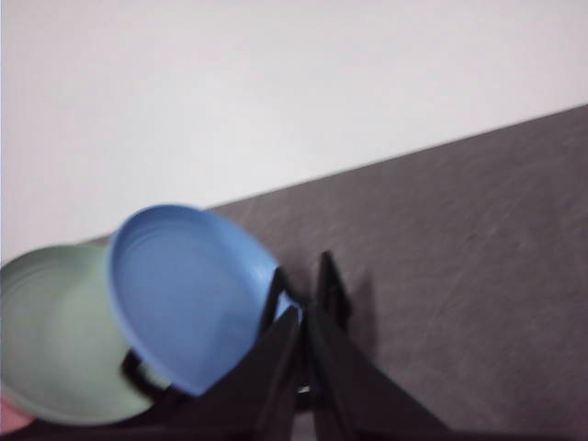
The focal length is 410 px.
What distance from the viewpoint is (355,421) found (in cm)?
6.8

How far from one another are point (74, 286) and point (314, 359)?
41.8cm

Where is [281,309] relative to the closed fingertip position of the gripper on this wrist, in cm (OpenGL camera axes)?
(-2.1, -6.0, -28.7)

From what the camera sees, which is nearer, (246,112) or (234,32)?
(234,32)

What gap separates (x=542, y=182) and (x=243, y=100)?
1.567 feet

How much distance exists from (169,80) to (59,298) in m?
0.439

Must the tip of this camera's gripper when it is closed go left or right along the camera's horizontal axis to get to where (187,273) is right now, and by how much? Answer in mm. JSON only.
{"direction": "left", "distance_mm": 107}

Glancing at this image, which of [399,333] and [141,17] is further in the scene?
[141,17]

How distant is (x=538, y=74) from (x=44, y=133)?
88.0cm

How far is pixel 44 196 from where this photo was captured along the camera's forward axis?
34.56 inches

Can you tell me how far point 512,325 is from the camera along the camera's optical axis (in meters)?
0.351

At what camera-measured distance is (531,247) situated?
423 millimetres

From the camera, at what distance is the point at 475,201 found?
52.9 centimetres

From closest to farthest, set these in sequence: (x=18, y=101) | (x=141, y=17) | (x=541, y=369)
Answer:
1. (x=541, y=369)
2. (x=141, y=17)
3. (x=18, y=101)

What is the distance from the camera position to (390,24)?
2.088ft

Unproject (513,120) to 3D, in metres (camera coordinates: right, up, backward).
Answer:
(0.348, 0.162, -0.685)

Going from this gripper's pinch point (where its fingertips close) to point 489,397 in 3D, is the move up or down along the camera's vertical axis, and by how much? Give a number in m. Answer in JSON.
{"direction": "down", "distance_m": 0.101}

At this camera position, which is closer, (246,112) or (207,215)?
(207,215)

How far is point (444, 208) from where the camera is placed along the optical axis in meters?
0.540

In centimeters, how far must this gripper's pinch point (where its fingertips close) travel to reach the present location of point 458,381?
25.4

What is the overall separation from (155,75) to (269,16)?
0.225 metres

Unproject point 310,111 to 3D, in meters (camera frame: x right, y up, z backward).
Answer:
(0.017, 0.187, -0.718)

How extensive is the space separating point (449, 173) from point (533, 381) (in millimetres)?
365

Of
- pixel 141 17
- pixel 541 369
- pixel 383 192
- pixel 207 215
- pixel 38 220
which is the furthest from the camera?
pixel 38 220

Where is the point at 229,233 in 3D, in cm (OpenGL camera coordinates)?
(-7.7, -1.6, -43.9)

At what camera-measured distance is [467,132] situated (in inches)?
27.69

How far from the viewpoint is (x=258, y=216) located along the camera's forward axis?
711 mm
